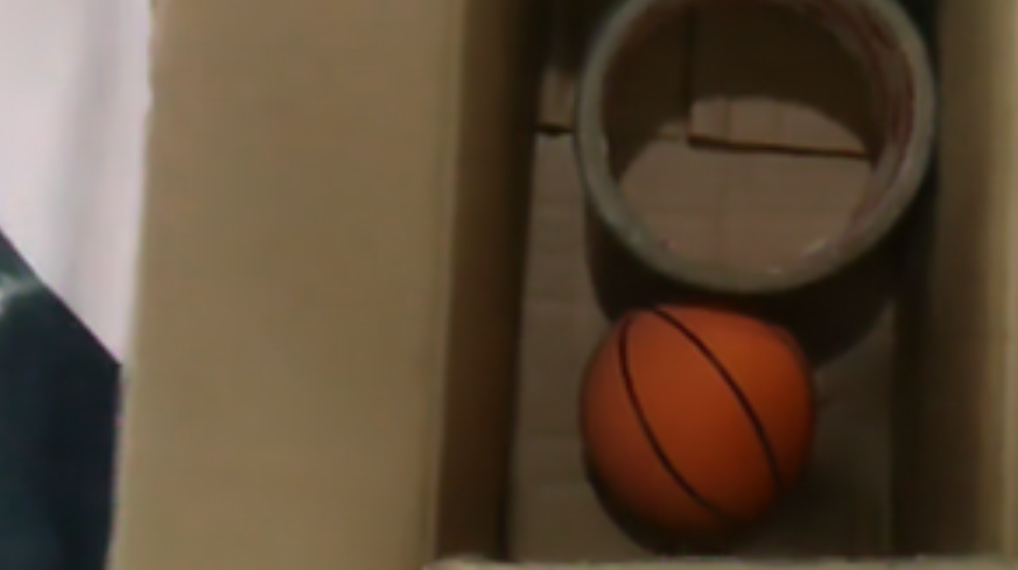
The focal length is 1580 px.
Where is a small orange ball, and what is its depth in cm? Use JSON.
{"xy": [701, 379], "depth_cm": 37.7}
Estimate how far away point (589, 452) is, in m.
0.393
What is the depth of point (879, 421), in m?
0.433
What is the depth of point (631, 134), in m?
0.433
